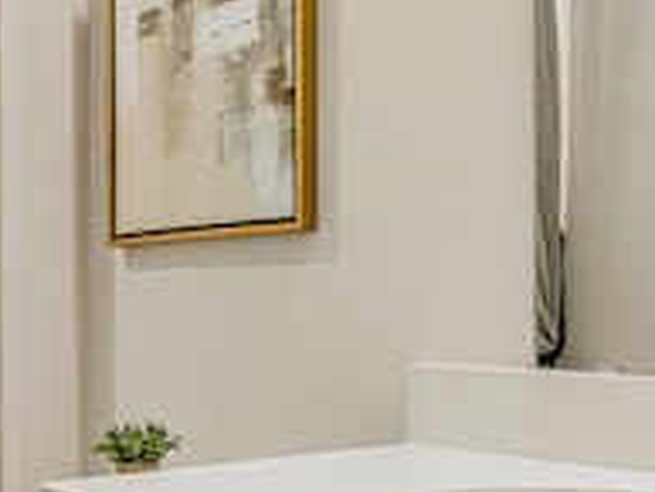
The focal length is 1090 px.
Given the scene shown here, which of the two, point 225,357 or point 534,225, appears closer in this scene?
point 534,225

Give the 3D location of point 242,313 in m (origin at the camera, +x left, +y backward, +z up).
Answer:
(0.13, -1.65, -0.11)

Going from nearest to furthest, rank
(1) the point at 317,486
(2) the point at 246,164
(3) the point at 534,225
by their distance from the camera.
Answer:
(1) the point at 317,486
(3) the point at 534,225
(2) the point at 246,164

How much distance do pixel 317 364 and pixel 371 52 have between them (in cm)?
43

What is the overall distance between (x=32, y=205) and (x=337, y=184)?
24.4 inches

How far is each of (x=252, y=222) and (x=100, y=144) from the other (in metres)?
0.48

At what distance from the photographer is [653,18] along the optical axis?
127cm

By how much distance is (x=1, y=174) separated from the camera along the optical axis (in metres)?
1.86

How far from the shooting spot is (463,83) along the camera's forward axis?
4.54 feet

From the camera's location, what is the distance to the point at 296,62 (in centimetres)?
154

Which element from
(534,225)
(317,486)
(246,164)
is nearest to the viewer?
(317,486)

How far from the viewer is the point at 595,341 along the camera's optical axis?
1259 millimetres

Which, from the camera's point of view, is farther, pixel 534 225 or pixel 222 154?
pixel 222 154

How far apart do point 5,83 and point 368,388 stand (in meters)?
0.87

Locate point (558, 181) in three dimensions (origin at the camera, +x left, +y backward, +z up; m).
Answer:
(-0.26, -1.32, 0.07)

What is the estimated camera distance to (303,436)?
1.54 metres

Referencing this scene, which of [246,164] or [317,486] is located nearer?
[317,486]

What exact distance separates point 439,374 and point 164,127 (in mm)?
671

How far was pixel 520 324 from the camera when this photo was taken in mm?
1318

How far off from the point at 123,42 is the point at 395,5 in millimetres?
592

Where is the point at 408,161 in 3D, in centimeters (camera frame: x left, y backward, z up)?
(-10, -143, 11)

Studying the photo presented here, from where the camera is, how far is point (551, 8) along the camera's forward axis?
4.39 ft

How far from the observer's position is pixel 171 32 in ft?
5.78
